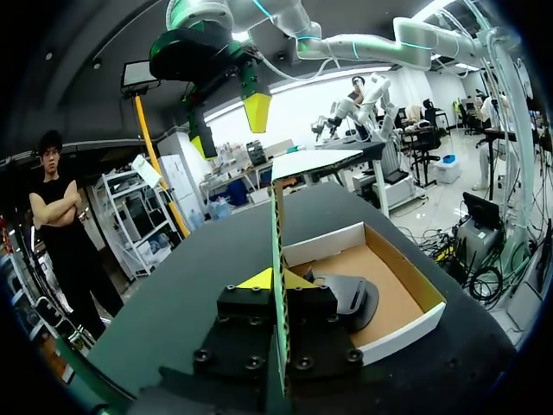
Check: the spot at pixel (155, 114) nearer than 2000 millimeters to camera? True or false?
False.
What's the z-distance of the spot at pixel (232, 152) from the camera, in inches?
Roughly 189.3 inches.
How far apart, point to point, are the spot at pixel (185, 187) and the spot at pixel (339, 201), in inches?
Roughly 171.5 inches.
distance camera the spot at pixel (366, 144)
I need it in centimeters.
Roughly 138.9 centimeters.
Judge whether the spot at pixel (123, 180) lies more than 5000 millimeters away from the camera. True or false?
False.
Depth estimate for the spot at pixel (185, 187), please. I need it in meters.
Roughly 4.067 meters.
